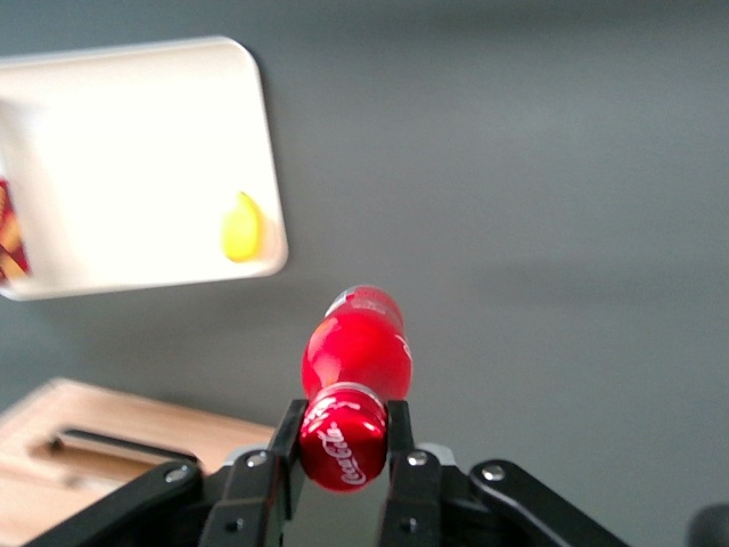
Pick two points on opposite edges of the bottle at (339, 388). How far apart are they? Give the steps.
Real span ≈ 4.2 cm
Edges: (303, 387), (407, 390)
Apparent span = sqrt((407 - 303)^2 + (390 - 387)^2) = 104 px
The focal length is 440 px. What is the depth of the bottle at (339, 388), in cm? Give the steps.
Distance = focal length * real span / apparent span = 440 * 4.2 / 104 = 17.8 cm
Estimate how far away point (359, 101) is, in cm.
49.6
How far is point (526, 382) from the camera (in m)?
0.606
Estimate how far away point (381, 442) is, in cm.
12.6
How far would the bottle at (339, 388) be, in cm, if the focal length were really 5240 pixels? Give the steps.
Distance = focal length * real span / apparent span = 5240 * 4.2 / 104 = 211.6 cm
